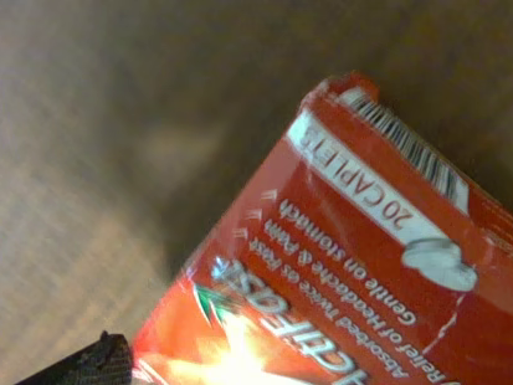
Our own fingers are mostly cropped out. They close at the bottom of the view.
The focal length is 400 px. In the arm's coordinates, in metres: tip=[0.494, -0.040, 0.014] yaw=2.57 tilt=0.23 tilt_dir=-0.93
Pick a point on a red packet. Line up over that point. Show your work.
Red packet: at (374, 318)
Spot straight below the gripper: (316, 369)
Error right in the image ≈ 0.013 m
Error up in the image ≈ 0.024 m
Image right, in the arm's axes = (cos(yaw), sin(yaw)) = (cos(2.57), sin(2.57)) = (-0.841, 0.541)
Image up, in the arm's axes = (-sin(yaw), cos(yaw)) = (-0.541, -0.841)
Move = error right × image right + error up × image up = 0.013 × (-0.841, 0.541) + 0.024 × (-0.541, -0.841) = (-0.024, -0.013) m
Goal = tip + move = (0.494, -0.040) + (-0.024, -0.013) = (0.470, -0.053) m
Distance to move = √((-0.024)² + (-0.013)²) = 0.027 m
Lined up before the move (within 0.02 m)? 0.027 ≥ 0.02, so no
